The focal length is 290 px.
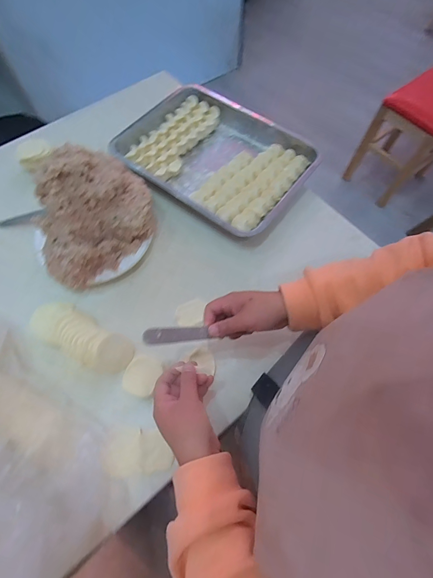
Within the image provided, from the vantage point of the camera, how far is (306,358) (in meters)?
0.301

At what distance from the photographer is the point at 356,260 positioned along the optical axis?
0.373 metres

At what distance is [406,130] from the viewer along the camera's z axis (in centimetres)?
130.6

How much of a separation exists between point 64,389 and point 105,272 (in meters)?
0.206

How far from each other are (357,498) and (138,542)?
0.409 m

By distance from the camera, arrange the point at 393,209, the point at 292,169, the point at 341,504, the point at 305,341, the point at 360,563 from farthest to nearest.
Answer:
the point at 393,209 > the point at 292,169 > the point at 305,341 > the point at 341,504 > the point at 360,563

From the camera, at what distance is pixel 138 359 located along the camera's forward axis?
0.465m

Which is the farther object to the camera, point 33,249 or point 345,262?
point 33,249

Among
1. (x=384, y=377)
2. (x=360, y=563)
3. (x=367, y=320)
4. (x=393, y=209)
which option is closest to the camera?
(x=360, y=563)

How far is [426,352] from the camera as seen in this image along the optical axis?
0.594ft

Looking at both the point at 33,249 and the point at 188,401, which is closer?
the point at 188,401

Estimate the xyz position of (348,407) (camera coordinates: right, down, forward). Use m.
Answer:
(0.091, 0.082, 0.197)

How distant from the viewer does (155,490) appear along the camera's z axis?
410mm

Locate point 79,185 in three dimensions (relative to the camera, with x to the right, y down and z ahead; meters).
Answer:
(-0.219, -0.166, 0.457)

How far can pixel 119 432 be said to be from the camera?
0.421 m

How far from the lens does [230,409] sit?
44.6cm

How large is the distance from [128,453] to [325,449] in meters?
0.321

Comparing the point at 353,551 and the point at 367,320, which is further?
the point at 367,320

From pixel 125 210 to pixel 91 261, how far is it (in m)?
0.110

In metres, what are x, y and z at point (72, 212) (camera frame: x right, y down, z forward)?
(-0.234, -0.124, 0.463)

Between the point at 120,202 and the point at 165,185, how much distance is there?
0.120 metres

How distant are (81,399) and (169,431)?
186mm

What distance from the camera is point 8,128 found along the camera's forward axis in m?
1.018
